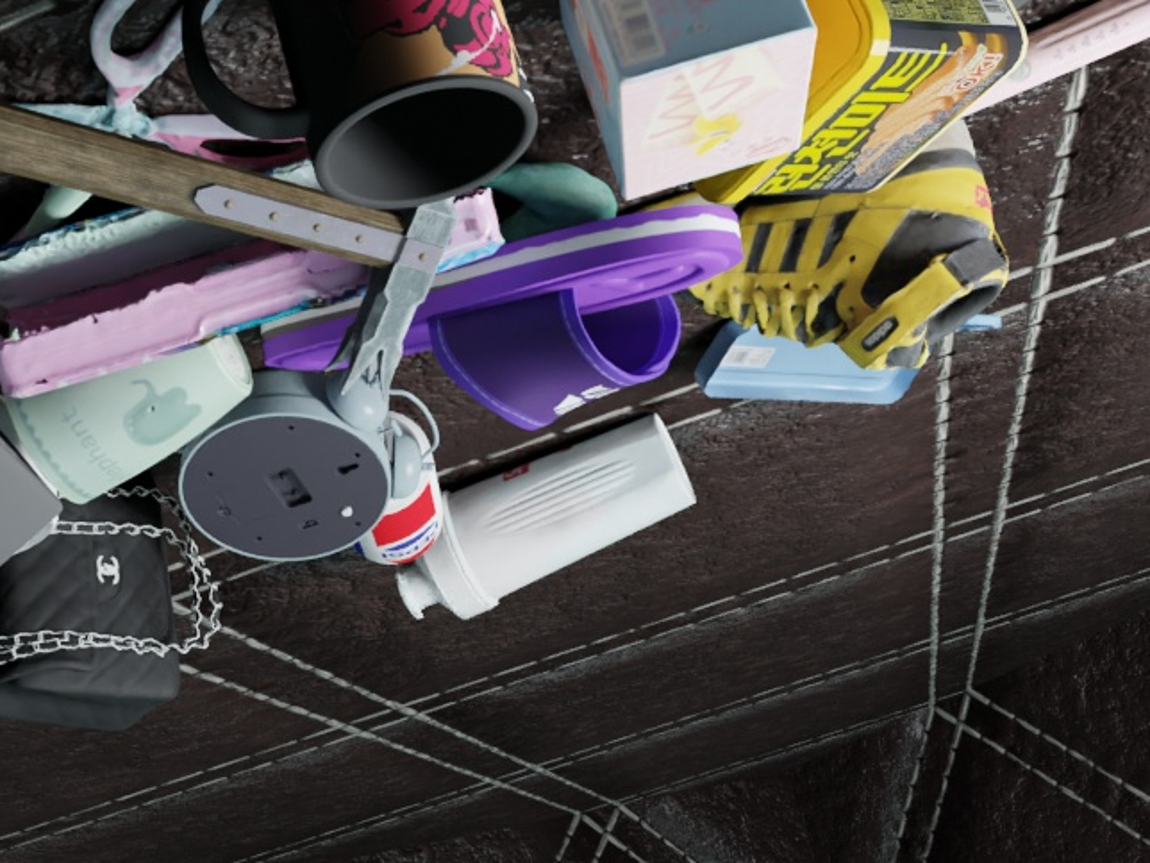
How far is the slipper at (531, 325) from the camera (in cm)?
82.0
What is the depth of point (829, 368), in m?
1.093
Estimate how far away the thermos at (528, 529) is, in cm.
120.8
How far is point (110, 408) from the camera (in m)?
0.772
